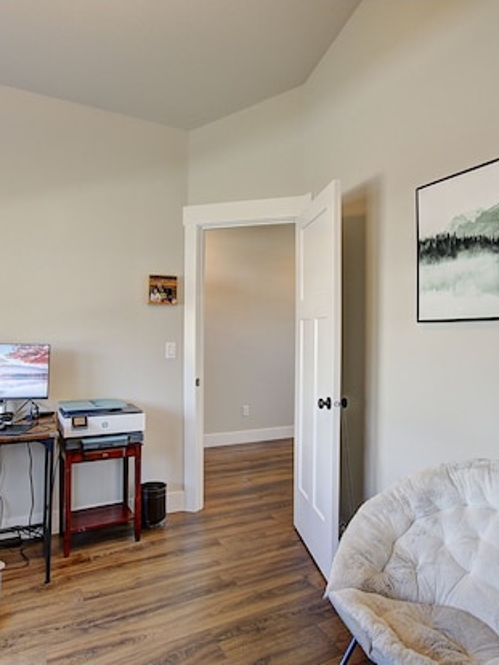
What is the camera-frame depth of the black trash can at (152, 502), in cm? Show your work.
Edges: (154, 481), (154, 527)
Real span across the view ≈ 31.2 cm
Apparent span = 527 - 481 = 46 px
Focal length ≈ 440 px
Depth = focal length · real span / apparent span = 440 · 31.2 / 46 = 298.4 cm
